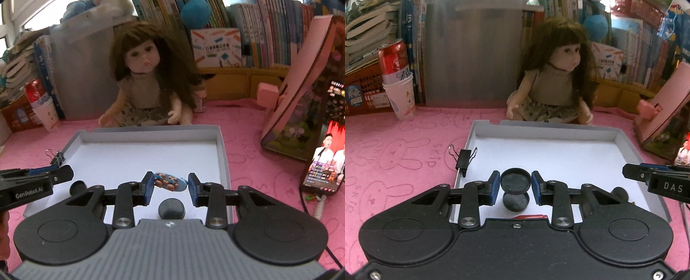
camera range to the black binder clip near (x=57, y=160)	25 centimetres.
more distant of the doll near (x=146, y=86) / the point at (x=233, y=155)	The doll near (x=146, y=86).
the pink stand near (x=302, y=86) z-depth	16 centimetres.
the point at (x=278, y=168) minus the black cap near (x=171, y=208) depth	3 centimetres.
the shallow white box lid near (x=151, y=131) observed depth	29 centimetres.
the point at (x=253, y=150) or the point at (x=58, y=60) in front	The point at (x=253, y=150).
